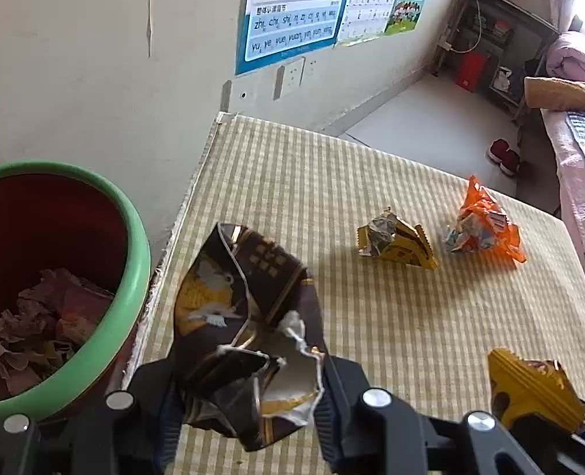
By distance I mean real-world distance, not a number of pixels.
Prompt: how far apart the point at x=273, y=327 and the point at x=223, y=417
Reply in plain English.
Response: Close to 2.5 cm.

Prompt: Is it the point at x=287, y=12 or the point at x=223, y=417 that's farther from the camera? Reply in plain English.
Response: The point at x=287, y=12, it's more distant.

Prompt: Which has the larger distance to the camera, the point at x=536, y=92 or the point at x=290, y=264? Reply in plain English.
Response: The point at x=536, y=92, by depth.

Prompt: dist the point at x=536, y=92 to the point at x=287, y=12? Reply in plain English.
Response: roughly 115.1 cm

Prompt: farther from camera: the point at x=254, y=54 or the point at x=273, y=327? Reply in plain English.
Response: I'd go with the point at x=254, y=54.

